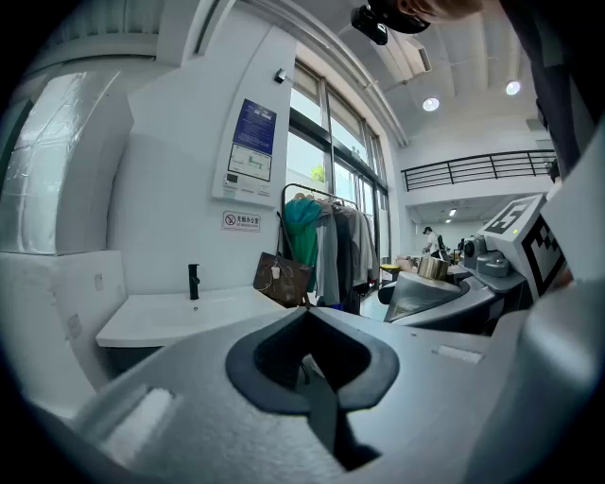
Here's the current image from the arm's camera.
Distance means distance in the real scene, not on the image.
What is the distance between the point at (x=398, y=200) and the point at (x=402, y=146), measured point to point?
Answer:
2.59m
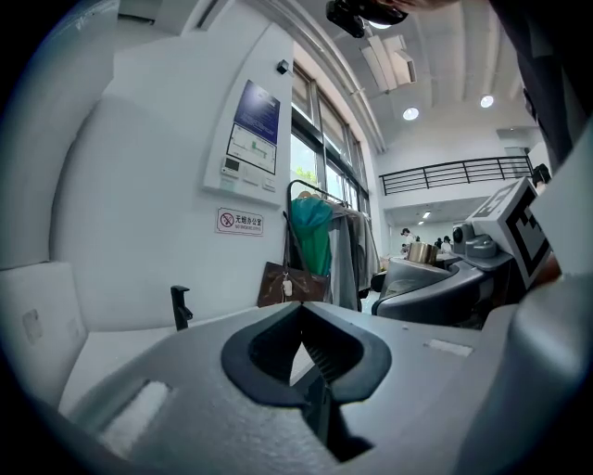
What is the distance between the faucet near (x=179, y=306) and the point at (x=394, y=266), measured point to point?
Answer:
0.54m
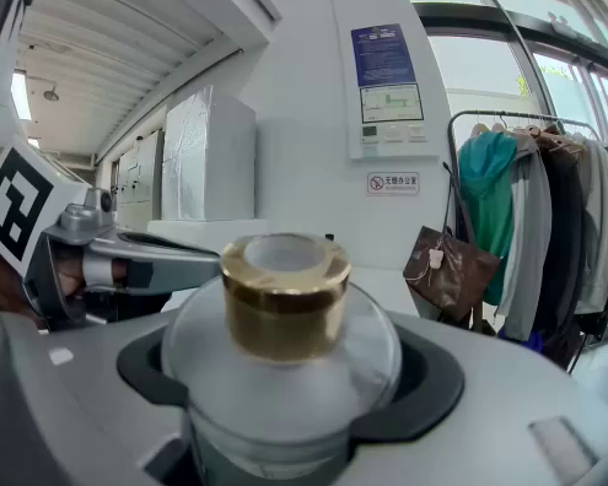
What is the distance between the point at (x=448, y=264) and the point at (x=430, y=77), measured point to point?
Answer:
0.87m
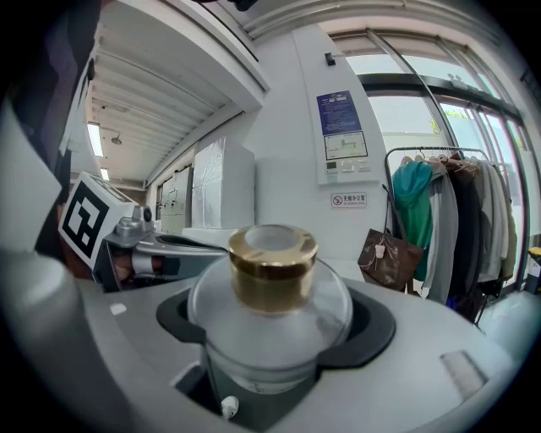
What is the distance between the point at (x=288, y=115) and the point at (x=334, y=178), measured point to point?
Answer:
0.79m
